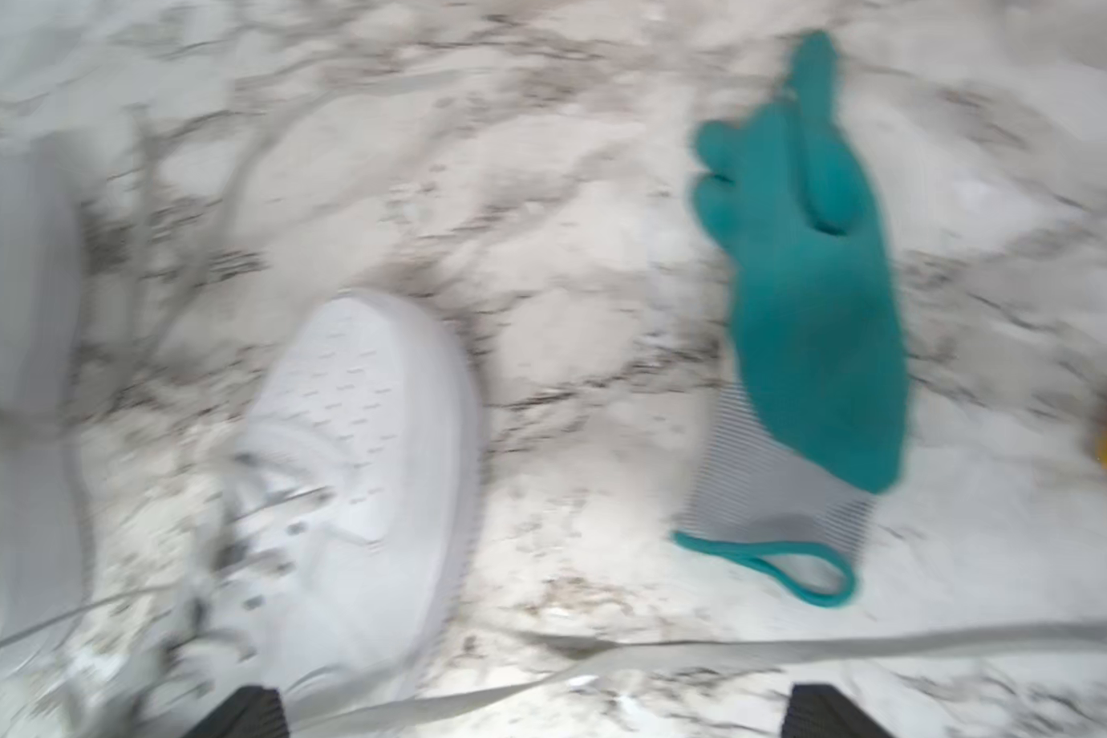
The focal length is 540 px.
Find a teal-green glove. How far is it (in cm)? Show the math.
Position in the image: (814, 293)
Edge pixels: (784, 587), (813, 32)
Span in pixels = sqrt((813 - 784)**2 + (587 - 32)**2) = 556 px
Physical span ~ 20.7 cm
Depth = focal length * physical span / span in pixels = 540 * 20.7 / 556 = 20.1 cm
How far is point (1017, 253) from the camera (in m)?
0.215
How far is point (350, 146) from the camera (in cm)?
29.9
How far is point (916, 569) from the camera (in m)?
0.203
